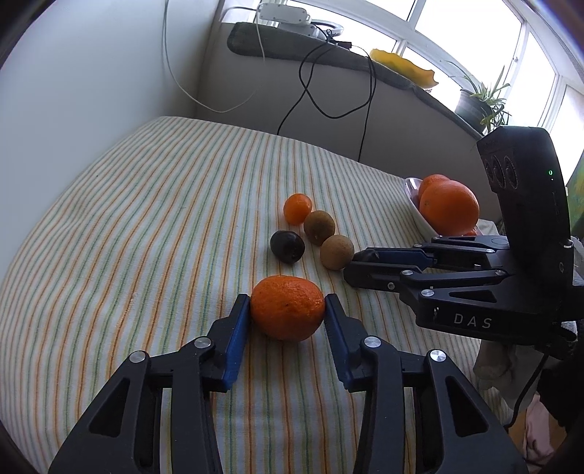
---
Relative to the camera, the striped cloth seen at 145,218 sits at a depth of 14.6 cm.
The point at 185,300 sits 11.6 cm from the camera.
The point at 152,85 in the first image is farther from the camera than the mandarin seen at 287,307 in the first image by 12.5 cm.
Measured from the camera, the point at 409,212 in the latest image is 27.7 cm away.
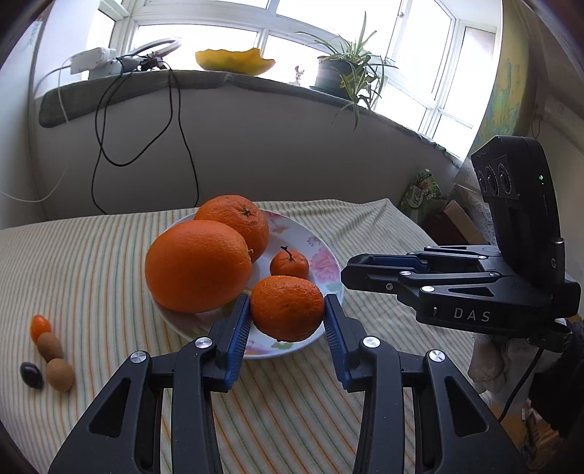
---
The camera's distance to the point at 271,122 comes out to 44.2 cm.
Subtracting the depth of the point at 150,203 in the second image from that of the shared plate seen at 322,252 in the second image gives -19.6 cm.
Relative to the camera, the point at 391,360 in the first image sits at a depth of 6.4 cm.
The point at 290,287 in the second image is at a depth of 10.6 cm.
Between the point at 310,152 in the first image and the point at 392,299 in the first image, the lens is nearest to the point at 392,299 in the first image.
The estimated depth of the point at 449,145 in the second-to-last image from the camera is 47.0 cm.
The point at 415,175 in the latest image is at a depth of 76.3 cm.
